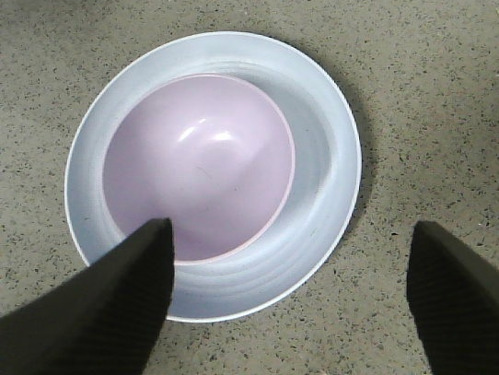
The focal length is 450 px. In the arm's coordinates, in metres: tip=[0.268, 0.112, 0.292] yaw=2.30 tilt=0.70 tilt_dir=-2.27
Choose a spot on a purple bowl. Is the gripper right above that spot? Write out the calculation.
Purple bowl: at (201, 156)
Spot straight below the gripper: (322, 276)
Offset right in the picture ≈ -0.093 m
Offset up in the picture ≈ 0.088 m
Picture right, in the arm's axes = (cos(yaw), sin(yaw)) = (cos(2.30), sin(2.30)) = (-0.666, 0.746)
Picture up, in the arm's axes = (-sin(yaw), cos(yaw)) = (-0.746, -0.666)
Move = offset right × picture right + offset up × picture up = -0.093 × (-0.666, 0.746) + 0.088 × (-0.746, -0.666) = (-0.004, -0.128) m
New position = tip + move = (0.268, 0.112) + (-0.004, -0.128) = (0.264, -0.016) m
Distance to move = √((-0.004)² + (-0.128)²) = 0.128 m
Lined up (within 0.02 m)? 0.128 ≥ 0.02, so no
